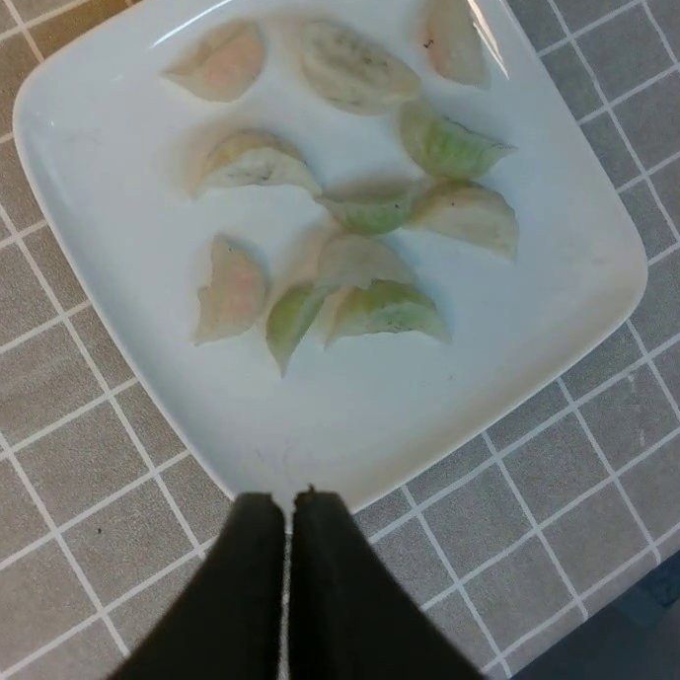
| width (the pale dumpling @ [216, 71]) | 3 centimetres |
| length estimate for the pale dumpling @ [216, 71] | 4 centimetres |
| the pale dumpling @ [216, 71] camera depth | 39 centimetres |
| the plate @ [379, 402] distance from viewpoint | 40 centimetres |
